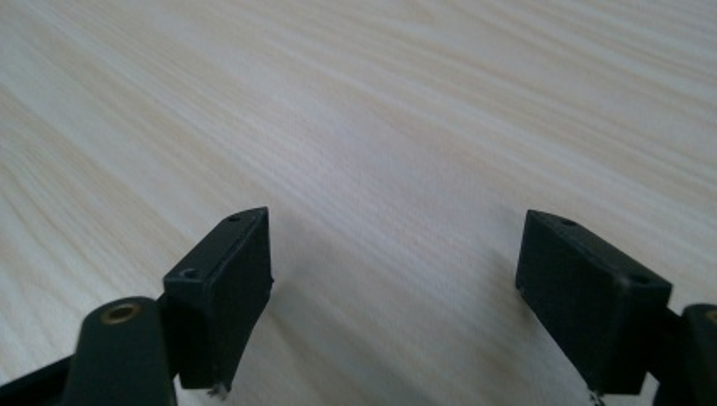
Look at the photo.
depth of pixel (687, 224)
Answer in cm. Maybe 11.4 cm.
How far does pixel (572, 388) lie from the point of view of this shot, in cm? The depth is 9.4 cm.
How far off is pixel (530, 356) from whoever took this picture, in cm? About 9.8 cm.
